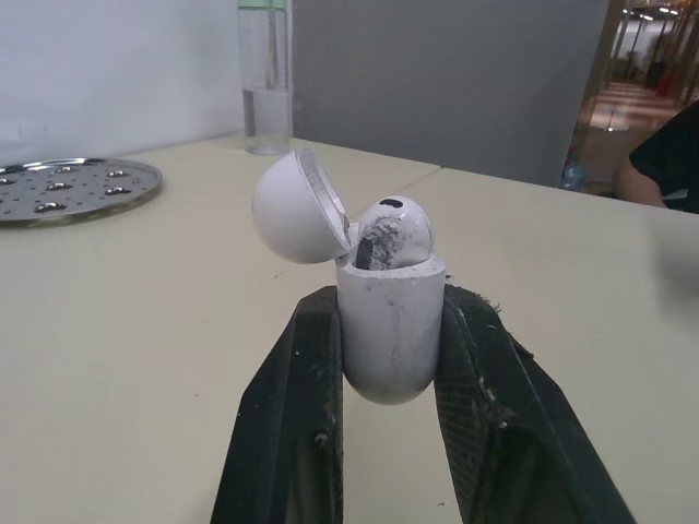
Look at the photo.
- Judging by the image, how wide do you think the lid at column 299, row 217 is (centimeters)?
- It's about 1.6 centimeters across.
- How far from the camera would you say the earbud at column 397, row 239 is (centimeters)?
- Looks like 7.6 centimeters.
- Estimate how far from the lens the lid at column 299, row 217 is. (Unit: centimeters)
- I'd say 7.6 centimeters.
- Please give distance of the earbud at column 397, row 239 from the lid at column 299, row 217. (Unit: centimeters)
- Around 1.8 centimeters.
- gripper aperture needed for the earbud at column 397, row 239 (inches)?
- I'd say 0.5 inches.
